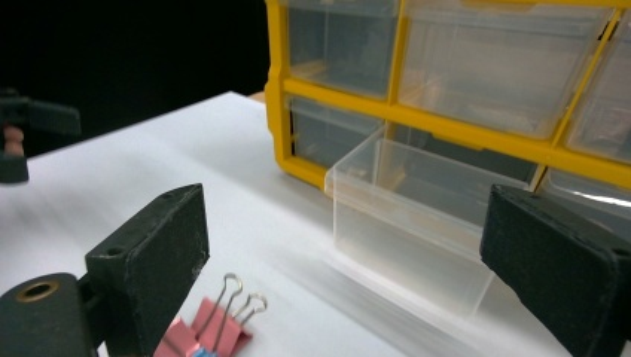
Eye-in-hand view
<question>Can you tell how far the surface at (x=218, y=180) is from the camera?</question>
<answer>39.4 cm</answer>
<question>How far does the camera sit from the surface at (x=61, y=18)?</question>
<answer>74.5 cm</answer>
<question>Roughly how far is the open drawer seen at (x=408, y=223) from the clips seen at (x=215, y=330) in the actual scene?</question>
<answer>15.1 cm</answer>
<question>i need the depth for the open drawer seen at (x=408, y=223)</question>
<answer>19.0 cm</answer>
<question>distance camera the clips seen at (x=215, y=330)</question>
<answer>22.3 cm</answer>
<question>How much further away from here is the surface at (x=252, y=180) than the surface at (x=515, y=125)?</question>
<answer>16.7 cm</answer>
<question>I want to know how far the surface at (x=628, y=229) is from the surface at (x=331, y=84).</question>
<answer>24.8 cm</answer>
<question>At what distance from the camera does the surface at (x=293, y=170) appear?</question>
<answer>38.1 cm</answer>
